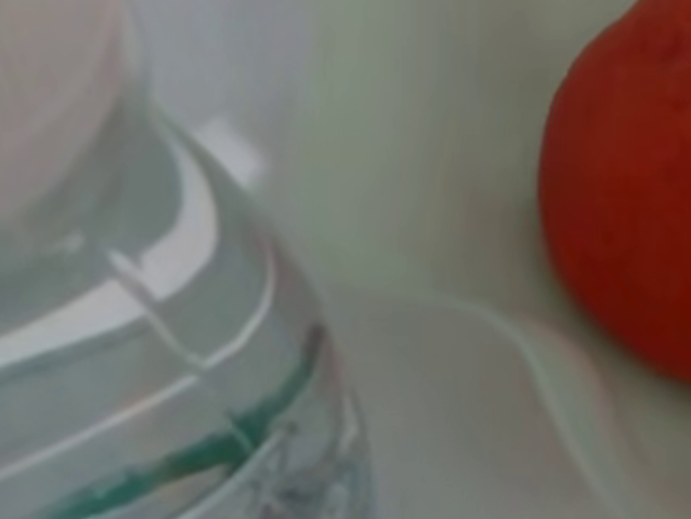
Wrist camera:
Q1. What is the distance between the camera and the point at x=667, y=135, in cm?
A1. 22.4 cm.

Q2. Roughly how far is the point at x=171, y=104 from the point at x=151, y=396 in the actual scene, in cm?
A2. 20.9 cm.

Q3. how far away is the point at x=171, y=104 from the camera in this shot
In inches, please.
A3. 11.8 in.

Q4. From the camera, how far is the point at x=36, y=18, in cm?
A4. 7.2 cm.

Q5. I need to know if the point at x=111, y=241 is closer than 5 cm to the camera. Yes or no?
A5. No.

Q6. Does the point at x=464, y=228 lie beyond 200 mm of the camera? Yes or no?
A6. Yes.

